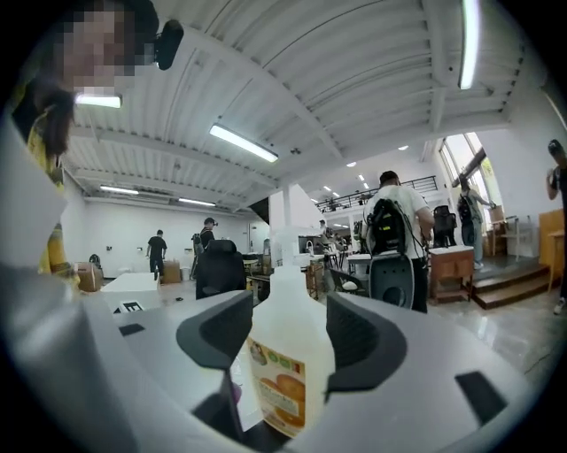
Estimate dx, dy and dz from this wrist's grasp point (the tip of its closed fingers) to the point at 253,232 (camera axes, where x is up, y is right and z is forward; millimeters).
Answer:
(-188, -1419, 5614)

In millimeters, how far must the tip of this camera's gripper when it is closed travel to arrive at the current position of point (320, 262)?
2838

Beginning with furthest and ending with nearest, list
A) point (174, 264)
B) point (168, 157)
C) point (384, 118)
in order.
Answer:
point (174, 264), point (168, 157), point (384, 118)

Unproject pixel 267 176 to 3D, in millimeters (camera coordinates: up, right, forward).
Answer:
(1395, -538, 3550)

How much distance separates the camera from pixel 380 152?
6.696 feet

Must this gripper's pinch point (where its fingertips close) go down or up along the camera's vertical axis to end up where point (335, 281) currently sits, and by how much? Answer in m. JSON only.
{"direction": "down", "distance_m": 0.774}

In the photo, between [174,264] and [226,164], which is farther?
[174,264]

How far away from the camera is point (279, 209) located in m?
4.377

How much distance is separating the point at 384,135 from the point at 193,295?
18.027ft

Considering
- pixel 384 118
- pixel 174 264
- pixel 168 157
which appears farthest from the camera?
pixel 174 264

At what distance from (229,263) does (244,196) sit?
3.839 metres

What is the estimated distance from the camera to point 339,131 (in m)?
2.005

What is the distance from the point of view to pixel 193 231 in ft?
14.221

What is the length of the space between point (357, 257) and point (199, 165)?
3865 mm

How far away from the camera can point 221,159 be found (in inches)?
101.46

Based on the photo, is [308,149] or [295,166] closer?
[308,149]

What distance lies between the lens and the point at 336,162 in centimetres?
261.9

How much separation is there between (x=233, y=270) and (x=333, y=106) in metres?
2.643

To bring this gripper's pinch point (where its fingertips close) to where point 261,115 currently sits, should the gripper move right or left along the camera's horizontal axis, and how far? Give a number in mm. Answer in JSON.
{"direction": "left", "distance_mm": 366}

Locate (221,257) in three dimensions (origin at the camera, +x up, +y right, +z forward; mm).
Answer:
(-362, -758, 1437)

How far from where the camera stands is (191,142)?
6.251 ft

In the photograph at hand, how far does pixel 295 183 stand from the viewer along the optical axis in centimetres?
344.7

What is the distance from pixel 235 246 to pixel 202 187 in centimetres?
322.2

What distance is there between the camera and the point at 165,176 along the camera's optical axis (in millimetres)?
2703

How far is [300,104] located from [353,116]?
2.922 ft

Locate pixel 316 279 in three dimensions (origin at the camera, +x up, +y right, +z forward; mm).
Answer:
(-1037, 595, 2506)

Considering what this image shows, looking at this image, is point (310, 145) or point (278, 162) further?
point (278, 162)
